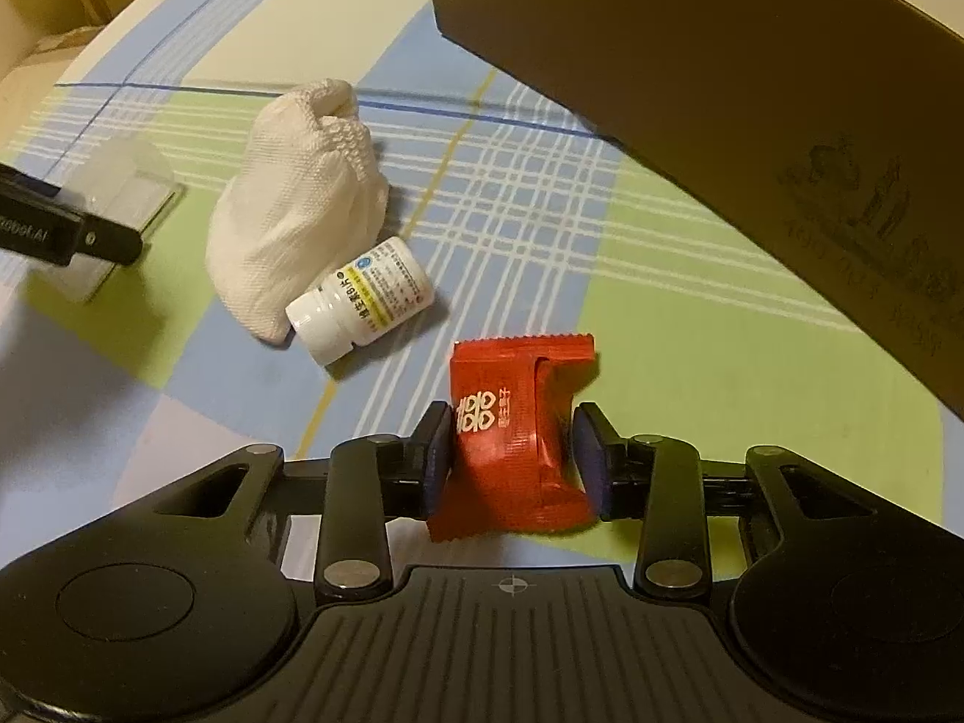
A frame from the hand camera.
Taking image rows numbered from the top, is the row of the red snack packet at (506,483) minus the row of the small white pill bottle at (380,288) positive or negative? -> positive
To fix the centring error on the brown box at (849,62), should the camera be rotated right or left? -> right
Would the brown box at (849,62) have to move leftward in the picture to reach its centre? -> yes
